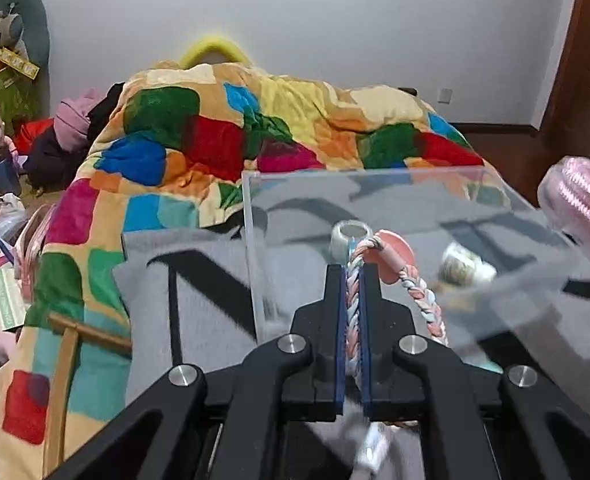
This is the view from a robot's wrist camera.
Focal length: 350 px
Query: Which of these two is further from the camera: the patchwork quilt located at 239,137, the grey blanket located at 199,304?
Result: the patchwork quilt
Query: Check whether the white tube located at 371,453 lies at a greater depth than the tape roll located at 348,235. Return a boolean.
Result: false
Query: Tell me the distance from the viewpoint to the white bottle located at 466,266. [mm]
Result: 277 millimeters
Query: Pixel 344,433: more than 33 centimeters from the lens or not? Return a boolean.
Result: false
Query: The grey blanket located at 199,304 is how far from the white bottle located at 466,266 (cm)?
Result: 22.5 centimeters
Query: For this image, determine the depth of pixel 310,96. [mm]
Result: 822 millimeters
